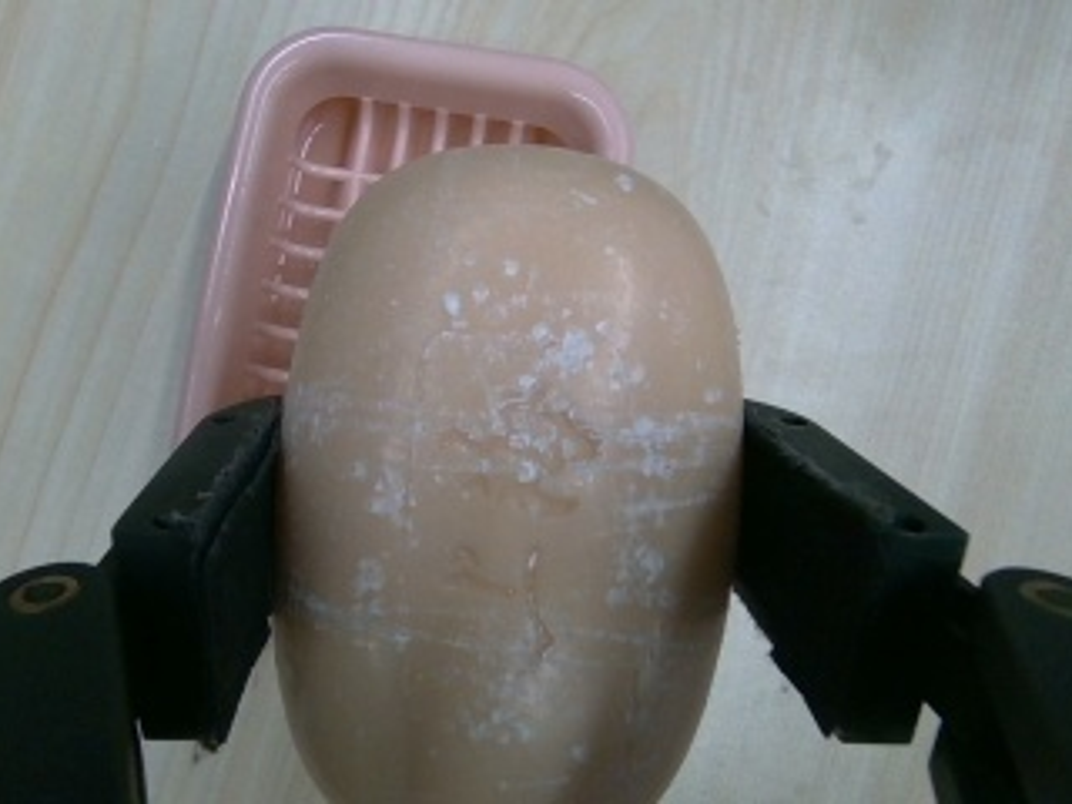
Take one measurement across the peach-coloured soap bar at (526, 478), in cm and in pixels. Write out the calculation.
Actual span: about 5.1 cm
Edges: (285, 469), (733, 486)
Span in pixels = sqrt((733 - 285)^2 + (486 - 469)^2) = 448 px
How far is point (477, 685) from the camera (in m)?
0.07
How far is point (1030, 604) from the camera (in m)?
0.06
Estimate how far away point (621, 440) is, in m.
0.07
